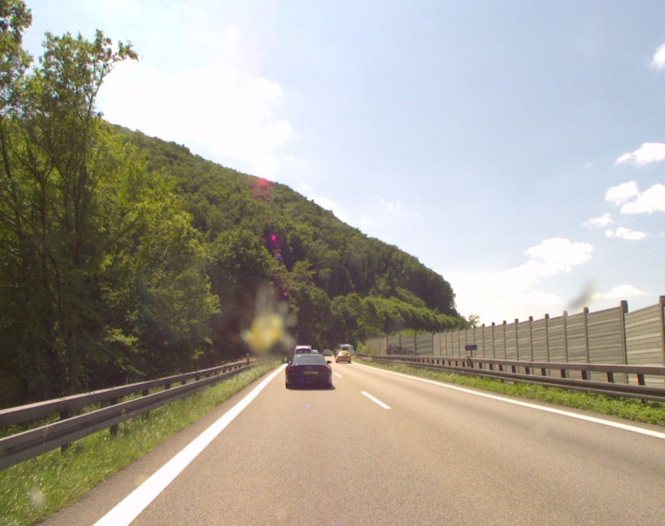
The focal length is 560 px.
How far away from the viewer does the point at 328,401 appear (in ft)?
54.7

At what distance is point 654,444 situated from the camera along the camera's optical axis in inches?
350

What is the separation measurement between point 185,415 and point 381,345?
199 feet

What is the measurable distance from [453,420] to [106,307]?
1540 centimetres

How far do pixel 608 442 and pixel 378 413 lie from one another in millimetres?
5529

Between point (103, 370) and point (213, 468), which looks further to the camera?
point (103, 370)

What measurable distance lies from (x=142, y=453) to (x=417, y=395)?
12328mm

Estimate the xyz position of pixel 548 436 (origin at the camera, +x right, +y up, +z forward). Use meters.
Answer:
(3.76, -3.02, 9.81)

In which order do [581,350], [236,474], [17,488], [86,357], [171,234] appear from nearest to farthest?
[17,488] < [236,474] < [86,357] < [581,350] < [171,234]

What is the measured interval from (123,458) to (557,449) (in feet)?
20.8

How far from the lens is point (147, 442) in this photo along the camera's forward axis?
8.42m

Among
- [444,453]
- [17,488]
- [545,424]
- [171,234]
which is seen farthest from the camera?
[171,234]

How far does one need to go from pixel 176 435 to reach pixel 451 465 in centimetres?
512

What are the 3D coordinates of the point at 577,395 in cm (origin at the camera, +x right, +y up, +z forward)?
(655, -358, 1533)

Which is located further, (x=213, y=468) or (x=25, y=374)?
(x=25, y=374)

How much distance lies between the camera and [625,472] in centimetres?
685

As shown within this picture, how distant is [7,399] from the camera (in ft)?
61.7

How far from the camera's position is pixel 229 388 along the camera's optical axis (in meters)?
17.8

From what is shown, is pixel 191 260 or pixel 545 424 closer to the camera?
pixel 545 424

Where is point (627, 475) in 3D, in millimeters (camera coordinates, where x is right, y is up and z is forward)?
(3516, -2522, 6707)

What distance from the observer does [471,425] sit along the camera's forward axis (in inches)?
440

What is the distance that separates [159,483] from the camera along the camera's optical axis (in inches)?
242

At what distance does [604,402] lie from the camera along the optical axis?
45.6 feet
